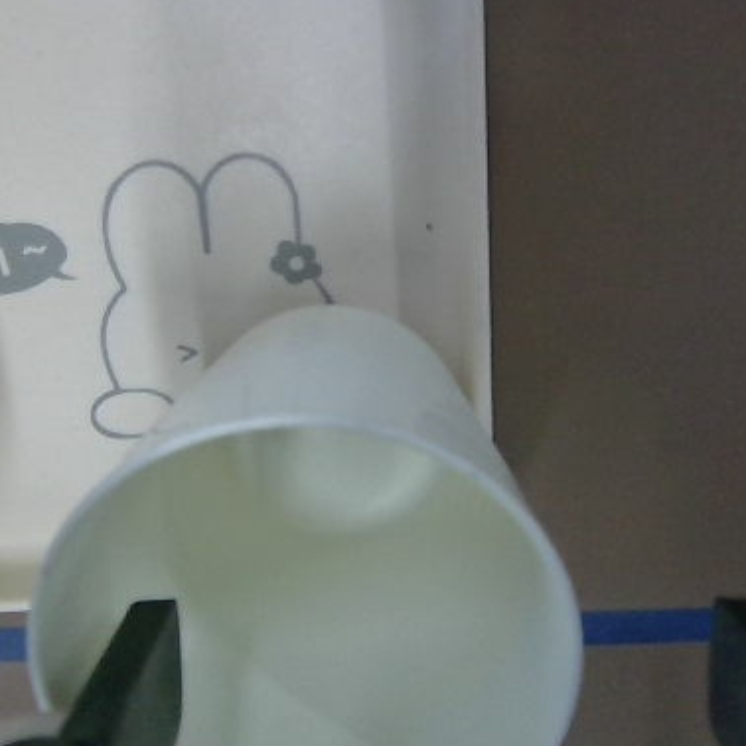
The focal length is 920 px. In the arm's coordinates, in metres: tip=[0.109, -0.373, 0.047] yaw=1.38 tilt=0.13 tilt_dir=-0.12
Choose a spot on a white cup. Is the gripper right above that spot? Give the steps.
White cup: at (332, 522)
Going straight down, the gripper lands at: (451, 593)
Error right in the image ≈ -0.024 m
Error up in the image ≈ -0.011 m (measured in the arm's xy plane; from this camera angle, the point appears above the landing spot)
Image right, in the arm's axes = (cos(yaw), sin(yaw)) = (cos(1.38), sin(1.38)) = (0.190, 0.982)
Image up, in the arm's axes = (-sin(yaw), cos(yaw)) = (-0.982, 0.190)
Move = error right · image right + error up · image up = -0.024 · (0.190, 0.982) + (-0.011) · (-0.982, 0.190) = (0.006, -0.026) m
New position = tip + move = (0.109, -0.373) + (0.006, -0.026) = (0.115, -0.399) m
Distance to move = √(0.006² + (-0.026)²) = 0.027 m
Lined up (within 0.02 m)? 0.027 ≥ 0.02, so no
